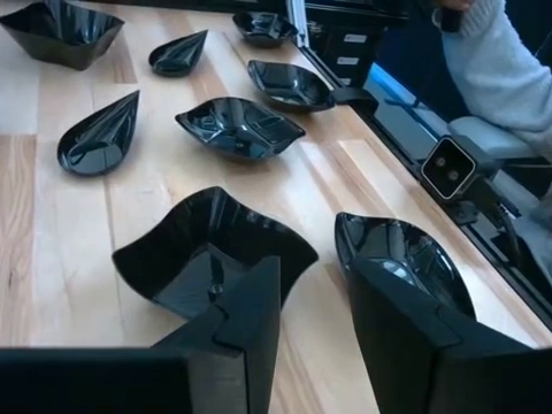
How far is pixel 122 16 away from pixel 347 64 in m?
0.398

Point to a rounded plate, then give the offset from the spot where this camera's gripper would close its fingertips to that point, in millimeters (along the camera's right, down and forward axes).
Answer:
[420,259], offset (86, 15, 142)

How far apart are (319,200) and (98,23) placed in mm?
303

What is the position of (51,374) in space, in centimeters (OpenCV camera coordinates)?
(-2.2, 1.6, 3.6)

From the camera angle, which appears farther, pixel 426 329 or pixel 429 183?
pixel 429 183

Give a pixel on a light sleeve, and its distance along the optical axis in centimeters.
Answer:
(510, 69), 52.0 centimeters

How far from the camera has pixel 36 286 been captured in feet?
0.677

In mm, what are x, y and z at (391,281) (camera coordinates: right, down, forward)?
(27, 17, 87)

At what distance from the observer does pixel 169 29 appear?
0.482m

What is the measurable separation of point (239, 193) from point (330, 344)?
0.132 metres

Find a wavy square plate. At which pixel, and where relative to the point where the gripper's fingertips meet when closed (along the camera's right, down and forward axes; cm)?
(189, 248), offset (-6.6, 0.6, 12.3)

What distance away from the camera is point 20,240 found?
0.737 feet

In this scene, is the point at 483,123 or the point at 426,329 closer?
the point at 426,329

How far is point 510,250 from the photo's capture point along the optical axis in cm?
29.6

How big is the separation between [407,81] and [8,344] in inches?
101.62

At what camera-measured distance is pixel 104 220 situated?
0.248 m

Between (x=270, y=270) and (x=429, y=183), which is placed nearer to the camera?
(x=270, y=270)

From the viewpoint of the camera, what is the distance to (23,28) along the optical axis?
1.174 ft

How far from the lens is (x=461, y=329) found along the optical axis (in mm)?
63

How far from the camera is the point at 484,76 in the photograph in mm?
533
